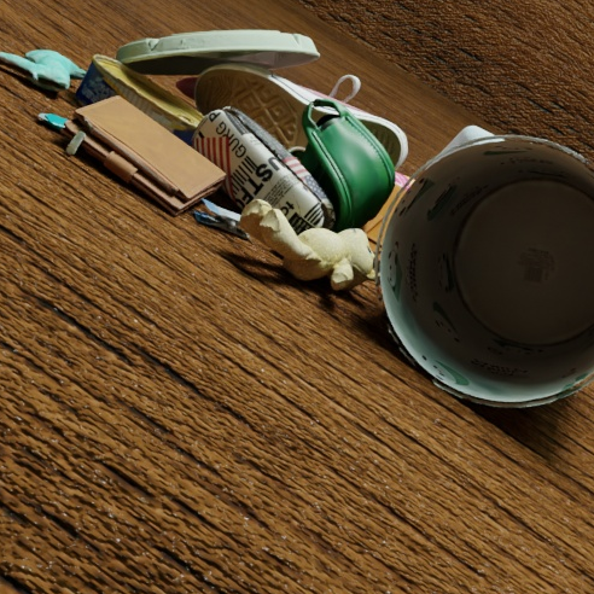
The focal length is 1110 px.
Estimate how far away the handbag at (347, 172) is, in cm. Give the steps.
Endpoints: (315, 99), (372, 219)
Real span ≈ 13.3 cm
Span in the image = √((372 - 315)² + (219 - 99)²) = 133 px
Distance = focal length × real span / span in the image = 1110 × 13.3 / 133 = 111.0 cm
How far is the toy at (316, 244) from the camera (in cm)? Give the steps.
Endpoints: (239, 224), (373, 264)
Real span ≈ 12.5 cm
Span in the image = √((373 - 239)² + (264 - 224)²) = 140 px
Distance = focal length × real span / span in the image = 1110 × 12.5 / 140 = 99.1 cm
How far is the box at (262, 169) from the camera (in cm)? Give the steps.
Endpoints: (205, 115), (329, 226)
Real span ≈ 16.3 cm
Span in the image = √((329 - 205)² + (226 - 115)²) = 166 px
Distance = focal length × real span / span in the image = 1110 × 16.3 / 166 = 109.0 cm
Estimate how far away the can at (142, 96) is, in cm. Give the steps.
Endpoints: (83, 77), (201, 119)
Real span ≈ 12.8 cm
Span in the image = √((201 - 83)² + (119 - 77)²) = 125 px
Distance = focal length × real span / span in the image = 1110 × 12.8 / 125 = 113.7 cm
